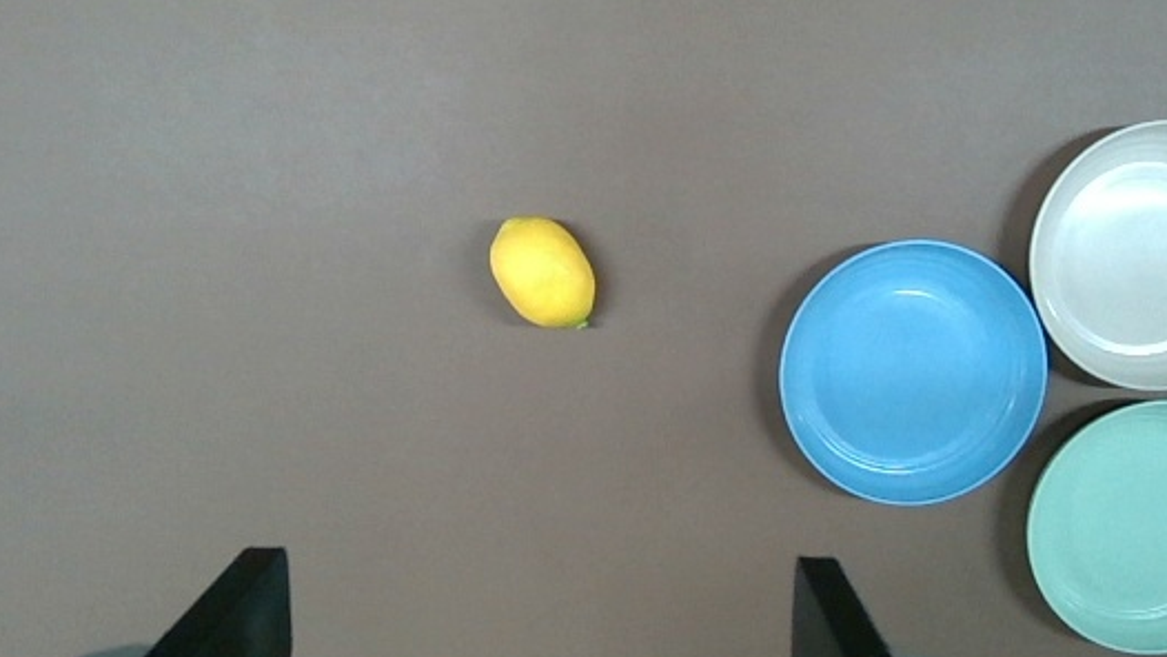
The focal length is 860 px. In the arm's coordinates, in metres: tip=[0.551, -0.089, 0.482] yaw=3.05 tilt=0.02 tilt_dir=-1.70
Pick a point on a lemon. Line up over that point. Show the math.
Lemon: pixel (542, 274)
Spot straight below the gripper: (583, 320)
Error right in the image ≈ -0.027 m
Error up in the image ≈ 0.036 m
Image right, in the arm's axes = (cos(yaw), sin(yaw)) = (cos(3.05), sin(3.05)) = (-0.996, 0.091)
Image up, in the arm's axes = (-sin(yaw), cos(yaw)) = (-0.091, -0.996)
Move = error right * image right + error up * image up = -0.027 * (-0.996, 0.091) + 0.036 * (-0.091, -0.996) = (0.024, -0.038) m
Target = tip + move = (0.551, -0.089) + (0.024, -0.038) = (0.575, -0.127) m
Distance to move = sqrt(0.024^2 + (-0.038)^2) = 0.045 m
Lined up before the move (within 0.02 m)? 0.045 >= 0.02, so no
